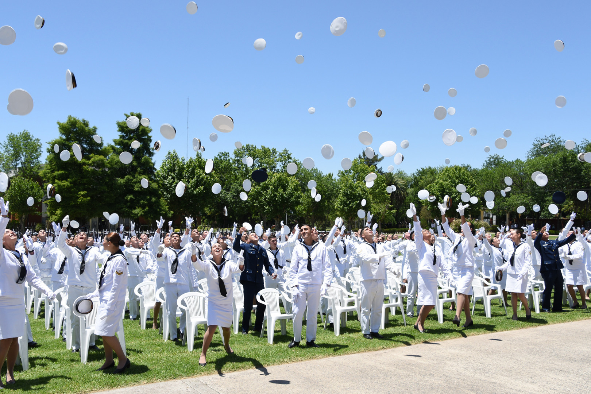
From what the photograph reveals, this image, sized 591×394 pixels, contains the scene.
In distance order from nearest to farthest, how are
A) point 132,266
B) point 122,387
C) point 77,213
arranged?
point 122,387 < point 132,266 < point 77,213

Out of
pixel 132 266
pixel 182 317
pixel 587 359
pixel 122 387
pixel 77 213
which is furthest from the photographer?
pixel 77 213

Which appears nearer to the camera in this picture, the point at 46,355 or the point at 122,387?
the point at 122,387

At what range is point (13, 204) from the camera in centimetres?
4447

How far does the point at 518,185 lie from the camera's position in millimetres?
64062

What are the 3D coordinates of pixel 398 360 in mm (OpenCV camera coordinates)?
(1567, 2474, 6281)

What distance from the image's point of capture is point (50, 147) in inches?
1583

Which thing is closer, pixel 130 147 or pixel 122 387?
pixel 122 387

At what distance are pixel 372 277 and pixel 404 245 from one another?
21.2 ft

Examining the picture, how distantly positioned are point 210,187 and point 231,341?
4553 cm

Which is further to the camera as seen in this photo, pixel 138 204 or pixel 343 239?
pixel 138 204

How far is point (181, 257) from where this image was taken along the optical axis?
7.66 metres

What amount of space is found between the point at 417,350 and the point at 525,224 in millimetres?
60240

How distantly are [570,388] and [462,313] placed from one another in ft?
19.0

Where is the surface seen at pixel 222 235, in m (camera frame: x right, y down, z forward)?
(-2.24, 1.19, 12.75)

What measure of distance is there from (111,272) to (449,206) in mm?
6047

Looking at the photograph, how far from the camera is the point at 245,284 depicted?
855 centimetres

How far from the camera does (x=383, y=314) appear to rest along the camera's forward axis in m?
8.60

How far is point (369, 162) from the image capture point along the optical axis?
73.0 meters

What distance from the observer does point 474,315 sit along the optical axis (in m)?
10.2

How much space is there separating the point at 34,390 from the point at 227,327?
245 centimetres

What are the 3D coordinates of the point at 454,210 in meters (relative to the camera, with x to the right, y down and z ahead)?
(23.19, 1.94, 60.38)

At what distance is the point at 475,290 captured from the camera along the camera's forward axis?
10.5 metres
